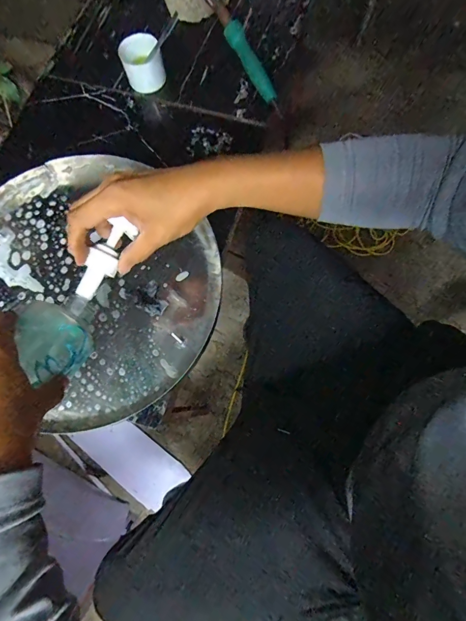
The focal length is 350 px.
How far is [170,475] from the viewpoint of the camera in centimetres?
98.8

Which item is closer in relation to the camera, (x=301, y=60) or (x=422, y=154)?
(x=422, y=154)

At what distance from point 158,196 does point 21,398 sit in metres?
0.196

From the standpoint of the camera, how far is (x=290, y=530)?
482 mm

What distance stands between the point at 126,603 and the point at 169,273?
18.11 inches

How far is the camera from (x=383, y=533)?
0.440 meters

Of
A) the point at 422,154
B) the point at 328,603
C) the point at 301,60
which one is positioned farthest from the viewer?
the point at 301,60

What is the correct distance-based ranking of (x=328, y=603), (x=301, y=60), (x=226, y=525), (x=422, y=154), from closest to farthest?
(x=422, y=154) → (x=328, y=603) → (x=226, y=525) → (x=301, y=60)

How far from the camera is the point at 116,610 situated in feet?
1.590

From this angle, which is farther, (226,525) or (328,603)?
(226,525)

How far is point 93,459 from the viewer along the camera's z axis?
3.319 feet

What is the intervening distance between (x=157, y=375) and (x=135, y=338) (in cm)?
6.1

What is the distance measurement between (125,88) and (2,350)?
52.5cm

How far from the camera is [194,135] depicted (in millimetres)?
569

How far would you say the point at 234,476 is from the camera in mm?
529

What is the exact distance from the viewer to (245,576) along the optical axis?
47.7 cm

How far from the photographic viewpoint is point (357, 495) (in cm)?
46.8

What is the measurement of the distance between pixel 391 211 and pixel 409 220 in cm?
1.9

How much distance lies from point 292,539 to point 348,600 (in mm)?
87

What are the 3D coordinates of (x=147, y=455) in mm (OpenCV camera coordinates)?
(-243, 412, 1004)

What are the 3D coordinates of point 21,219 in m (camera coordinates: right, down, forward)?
(-0.324, -0.139, 0.544)

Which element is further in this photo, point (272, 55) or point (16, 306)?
point (272, 55)

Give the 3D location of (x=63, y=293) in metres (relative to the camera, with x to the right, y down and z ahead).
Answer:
(-0.246, -0.025, 0.515)
